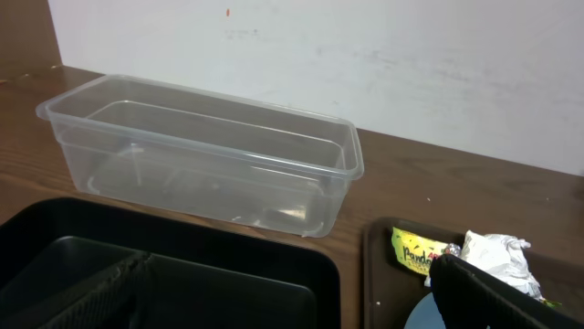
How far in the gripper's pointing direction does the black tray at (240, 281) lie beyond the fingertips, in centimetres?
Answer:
About 12.3 cm along the axis.
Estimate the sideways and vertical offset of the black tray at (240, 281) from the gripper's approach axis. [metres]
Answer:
Move the gripper 0.048 m left and 0.140 m down.
